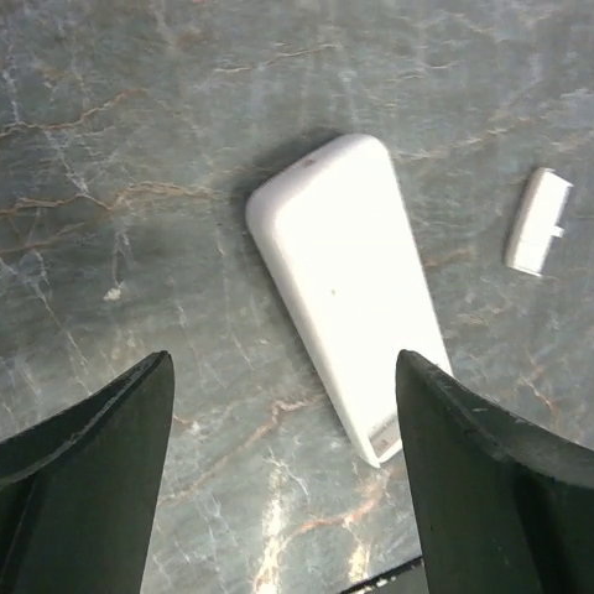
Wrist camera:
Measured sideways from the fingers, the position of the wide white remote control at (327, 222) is 1.4 cm to the right.
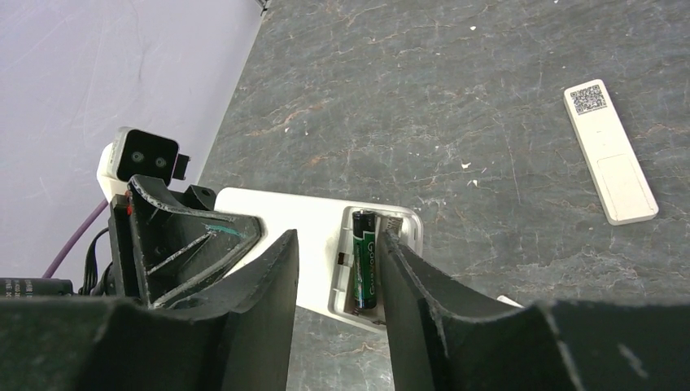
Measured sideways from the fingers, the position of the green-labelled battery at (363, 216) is 1.0 cm to the right.
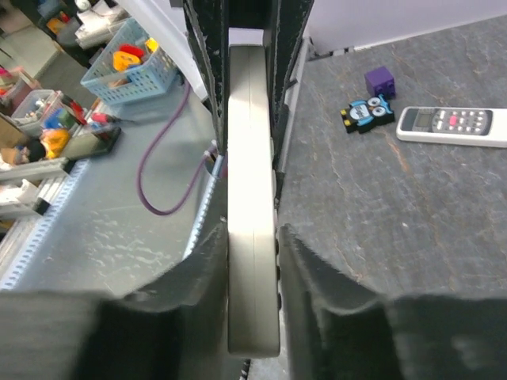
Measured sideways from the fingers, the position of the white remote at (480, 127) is 27.1 cm to the right.
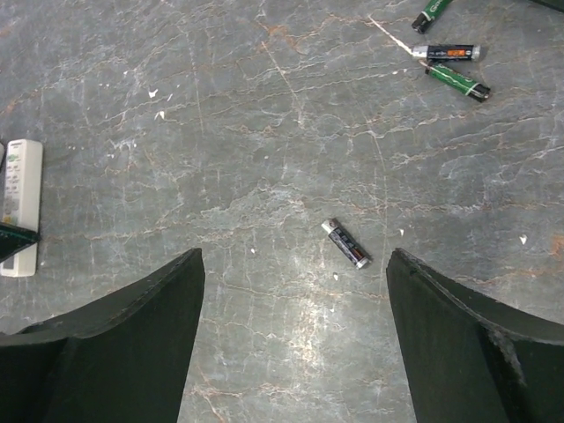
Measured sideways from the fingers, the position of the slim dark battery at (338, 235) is 2.9 cm to the right.
